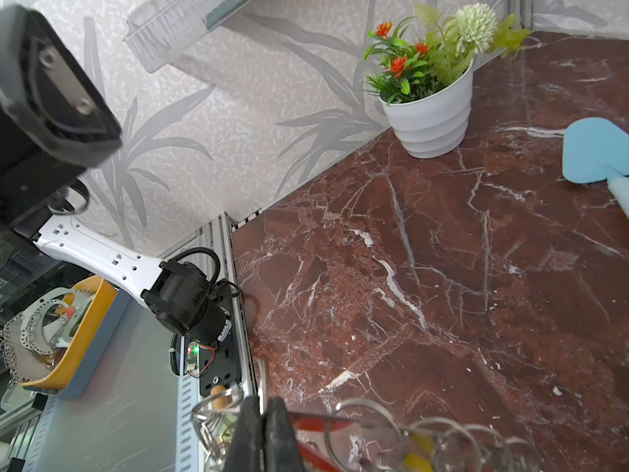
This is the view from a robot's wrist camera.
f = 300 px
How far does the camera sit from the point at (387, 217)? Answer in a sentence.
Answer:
That's 517 mm.
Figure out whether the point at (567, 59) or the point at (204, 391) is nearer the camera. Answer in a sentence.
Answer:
The point at (204, 391) is nearer.
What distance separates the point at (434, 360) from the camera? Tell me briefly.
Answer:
Depth: 361 mm.
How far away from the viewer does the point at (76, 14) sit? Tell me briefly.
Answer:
About 445 mm from the camera.
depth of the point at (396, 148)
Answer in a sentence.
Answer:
That's 615 mm.
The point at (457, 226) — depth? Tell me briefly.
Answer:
Maybe 457 mm.
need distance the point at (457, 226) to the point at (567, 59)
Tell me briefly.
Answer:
About 352 mm apart.
